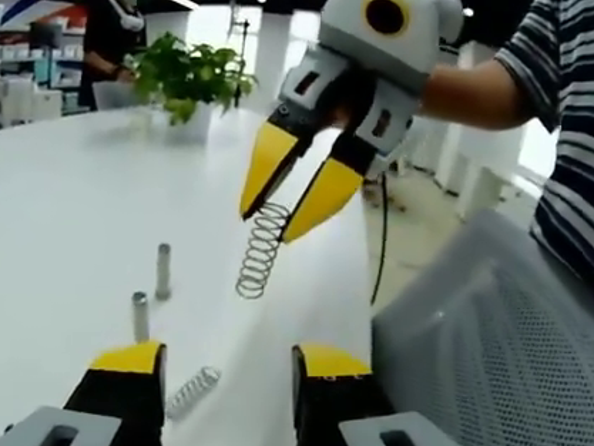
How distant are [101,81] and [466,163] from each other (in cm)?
455.0

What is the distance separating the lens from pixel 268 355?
0.240 meters

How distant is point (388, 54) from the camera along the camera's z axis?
0.512ft

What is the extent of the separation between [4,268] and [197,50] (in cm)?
77.4

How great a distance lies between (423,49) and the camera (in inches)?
5.70

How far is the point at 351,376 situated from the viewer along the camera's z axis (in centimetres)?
8.6

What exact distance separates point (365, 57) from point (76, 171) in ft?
1.895

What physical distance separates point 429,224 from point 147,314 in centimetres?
318.7

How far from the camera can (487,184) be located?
2983 mm

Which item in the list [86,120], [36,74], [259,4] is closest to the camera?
[86,120]

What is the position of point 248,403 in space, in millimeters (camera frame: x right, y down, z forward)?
(-29, 133, 192)

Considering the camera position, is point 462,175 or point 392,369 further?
point 462,175

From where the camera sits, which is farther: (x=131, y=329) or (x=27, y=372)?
(x=131, y=329)

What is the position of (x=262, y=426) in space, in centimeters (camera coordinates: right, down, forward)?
(-1.6, 14.4, 17.8)

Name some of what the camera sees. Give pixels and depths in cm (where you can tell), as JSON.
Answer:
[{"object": "short upright metal pins", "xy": [164, 270], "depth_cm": 25.6}, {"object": "coiled steel spring", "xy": [262, 252]}]

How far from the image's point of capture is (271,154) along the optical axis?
143 millimetres

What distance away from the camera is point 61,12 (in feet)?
9.275

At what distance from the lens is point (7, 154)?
48.2 cm
